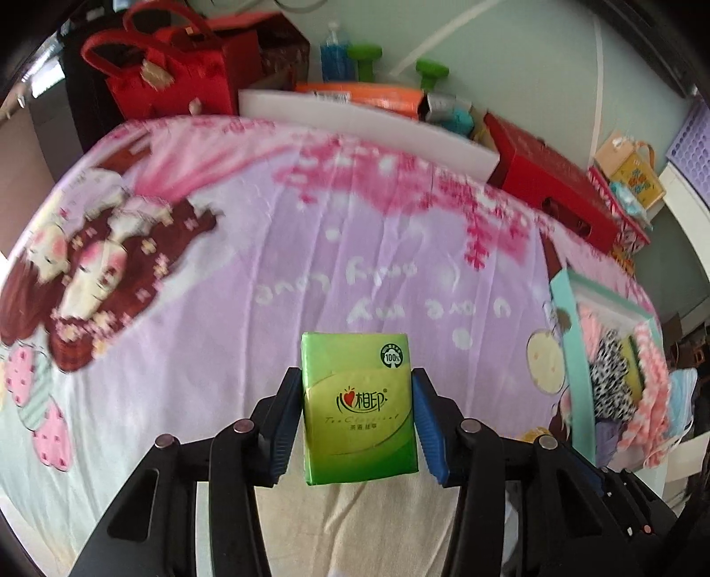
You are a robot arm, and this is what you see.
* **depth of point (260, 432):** 0.075 m
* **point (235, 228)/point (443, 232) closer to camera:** Point (235, 228)
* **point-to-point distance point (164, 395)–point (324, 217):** 0.190 m
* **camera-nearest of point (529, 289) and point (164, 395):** Point (164, 395)
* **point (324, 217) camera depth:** 0.231 m
